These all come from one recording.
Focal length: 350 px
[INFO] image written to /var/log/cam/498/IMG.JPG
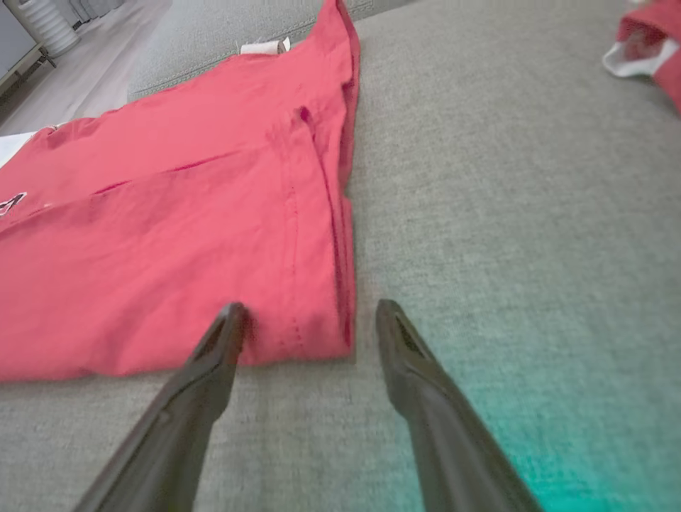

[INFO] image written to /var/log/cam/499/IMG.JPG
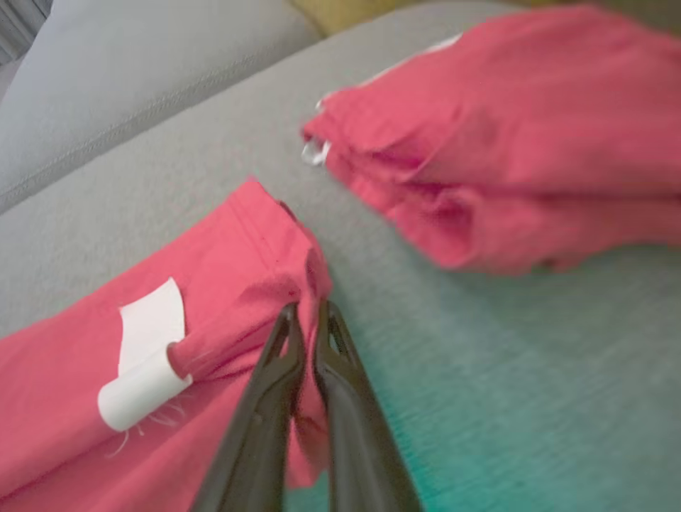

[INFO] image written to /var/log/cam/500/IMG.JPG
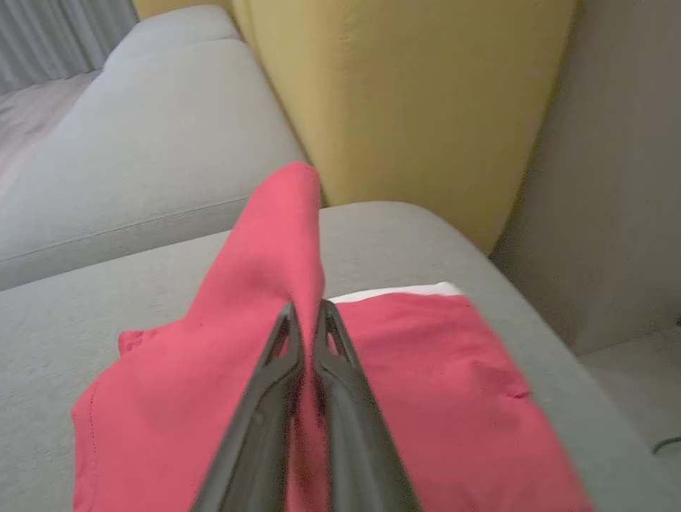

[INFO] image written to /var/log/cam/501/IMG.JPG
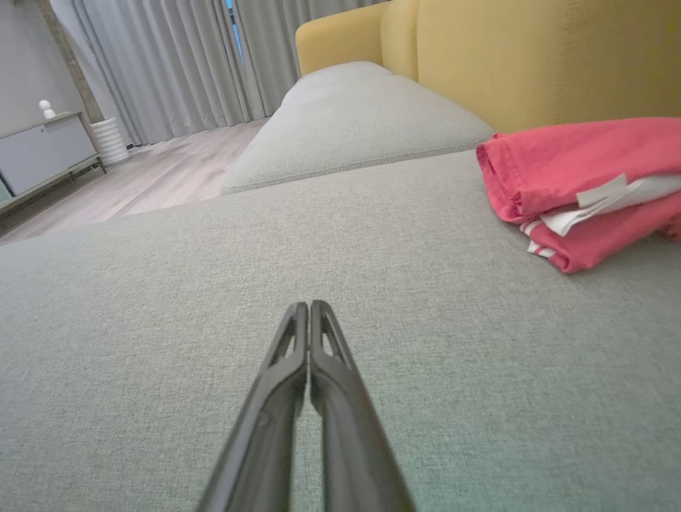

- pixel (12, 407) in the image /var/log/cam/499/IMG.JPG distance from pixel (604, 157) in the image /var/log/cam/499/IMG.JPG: 9.1 inches
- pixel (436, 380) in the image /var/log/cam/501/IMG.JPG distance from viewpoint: 7.0 inches
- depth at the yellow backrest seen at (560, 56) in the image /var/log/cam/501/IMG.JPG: 21.5 inches
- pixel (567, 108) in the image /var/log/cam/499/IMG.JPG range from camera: 4.7 inches
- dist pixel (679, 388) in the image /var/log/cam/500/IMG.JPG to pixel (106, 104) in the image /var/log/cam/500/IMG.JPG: 50.1 inches
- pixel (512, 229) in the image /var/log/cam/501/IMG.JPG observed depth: 10.8 inches
